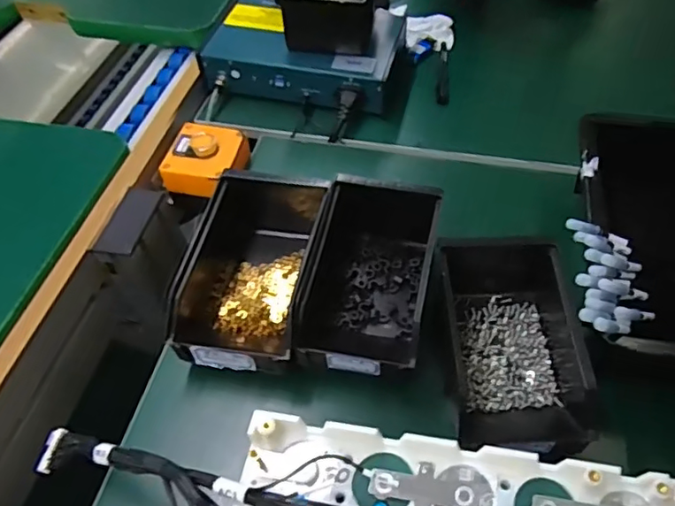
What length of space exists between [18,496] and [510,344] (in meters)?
0.437

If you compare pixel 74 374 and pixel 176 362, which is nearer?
pixel 176 362

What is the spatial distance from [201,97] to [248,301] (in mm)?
314

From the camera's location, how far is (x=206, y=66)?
71.0 cm

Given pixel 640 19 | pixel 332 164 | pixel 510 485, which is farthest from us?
pixel 640 19

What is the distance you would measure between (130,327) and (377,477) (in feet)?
1.433

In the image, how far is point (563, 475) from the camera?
286 millimetres

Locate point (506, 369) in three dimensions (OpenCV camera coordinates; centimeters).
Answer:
(14.7, 10.1, 47.7)

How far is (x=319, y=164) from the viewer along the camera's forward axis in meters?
0.672

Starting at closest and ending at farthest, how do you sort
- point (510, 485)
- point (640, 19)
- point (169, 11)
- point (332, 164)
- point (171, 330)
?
point (510, 485)
point (171, 330)
point (332, 164)
point (640, 19)
point (169, 11)

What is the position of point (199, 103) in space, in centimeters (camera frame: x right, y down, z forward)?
(-16.8, -18.6, 72.4)

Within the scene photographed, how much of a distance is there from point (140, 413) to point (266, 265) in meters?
0.169

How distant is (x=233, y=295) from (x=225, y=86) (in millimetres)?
301

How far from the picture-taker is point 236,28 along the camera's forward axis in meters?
0.741

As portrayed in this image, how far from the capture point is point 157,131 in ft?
2.138

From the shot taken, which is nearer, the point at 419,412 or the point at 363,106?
the point at 419,412

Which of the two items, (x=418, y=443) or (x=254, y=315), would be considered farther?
(x=254, y=315)

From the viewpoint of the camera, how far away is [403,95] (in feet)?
2.403

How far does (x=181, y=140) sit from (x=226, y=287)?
18.4 centimetres

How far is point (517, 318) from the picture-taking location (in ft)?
1.667

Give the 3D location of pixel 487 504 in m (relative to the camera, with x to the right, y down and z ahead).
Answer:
(0.077, 0.129, 0.285)

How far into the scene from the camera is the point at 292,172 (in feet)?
2.166

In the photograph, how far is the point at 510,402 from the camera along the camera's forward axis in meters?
0.454
